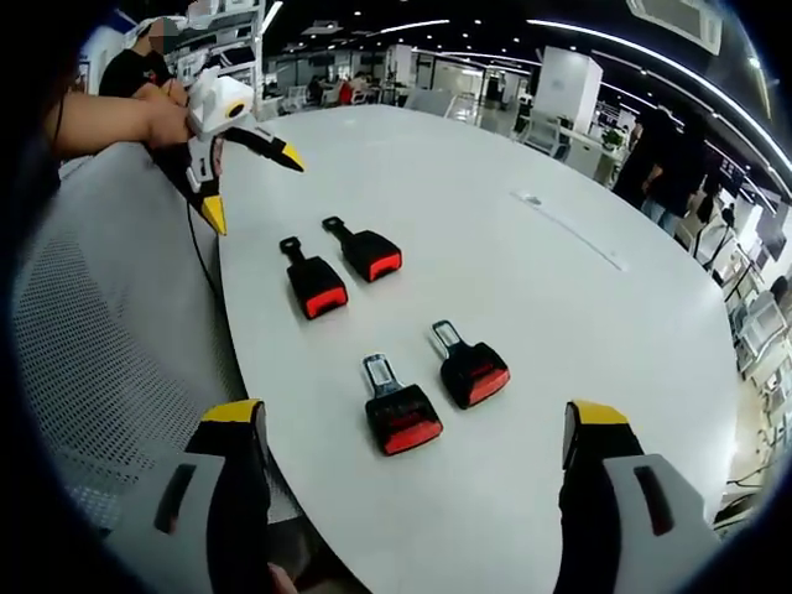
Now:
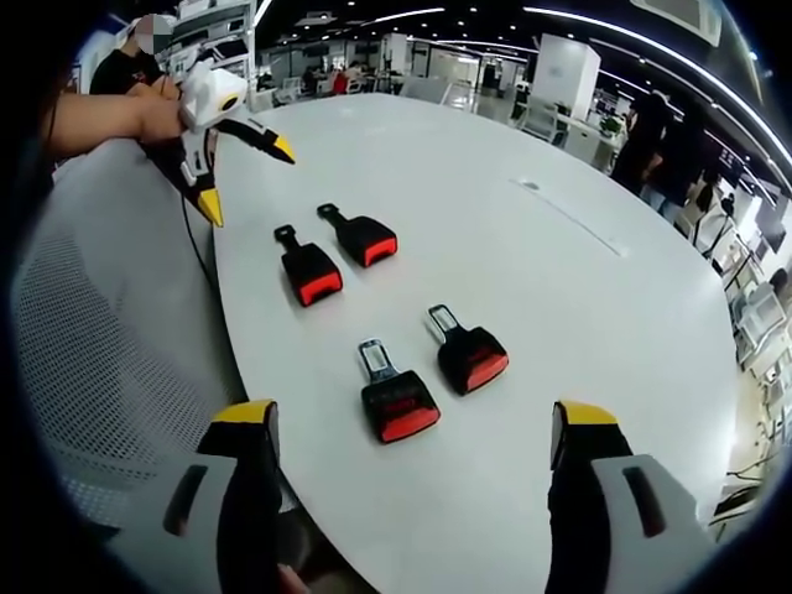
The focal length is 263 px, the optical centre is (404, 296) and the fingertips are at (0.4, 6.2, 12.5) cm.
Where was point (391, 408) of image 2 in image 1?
[394, 421]
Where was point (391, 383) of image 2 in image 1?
[395, 396]
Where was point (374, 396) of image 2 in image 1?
[378, 409]
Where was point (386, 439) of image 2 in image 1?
[389, 452]
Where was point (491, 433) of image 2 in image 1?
[493, 445]
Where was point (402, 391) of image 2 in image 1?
[406, 405]
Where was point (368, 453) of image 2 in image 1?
[371, 465]
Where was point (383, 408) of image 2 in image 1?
[386, 422]
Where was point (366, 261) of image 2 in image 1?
[371, 276]
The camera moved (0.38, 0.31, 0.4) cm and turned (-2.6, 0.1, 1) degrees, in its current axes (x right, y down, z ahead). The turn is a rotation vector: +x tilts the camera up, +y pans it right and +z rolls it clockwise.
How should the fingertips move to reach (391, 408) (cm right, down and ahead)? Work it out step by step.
In image 1: (394, 421)
Lens distortion: small
With the camera's turn undone = (394, 421) rotated by (2.6, -0.1, -1) degrees = (396, 407)
Shift in x = 396 - 391 = 5 px, too small to triangulate
Depth by eye ≈ 18.2 cm
Right of the camera ≈ -1.0 cm
Down from the camera ≈ 8.3 cm
From the fingertips = (right, down, depth) - fingertips = (-1.0, 8.3, 18.2) - (0.4, 6.2, 12.5) = (-1.4, 2.1, 5.7) cm
If I closed now, would that point be between the fingertips? no
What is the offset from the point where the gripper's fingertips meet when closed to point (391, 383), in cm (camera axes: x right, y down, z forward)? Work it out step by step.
In image 1: (395, 396)
Lens distortion: small
With the camera's turn undone = (395, 396) rotated by (2.6, -0.1, -1) degrees = (396, 383)
Shift in x = 396 - 391 = 5 px, too small to triangulate
Depth by eye ≈ 19.8 cm
Right of the camera ≈ -1.0 cm
Down from the camera ≈ 6.8 cm
From the fingertips = (right, down, depth) - fingertips = (-1.0, 6.8, 19.8) - (0.4, 6.2, 12.5) = (-1.4, 0.6, 7.3) cm
If I closed now, would that point be between the fingertips? no
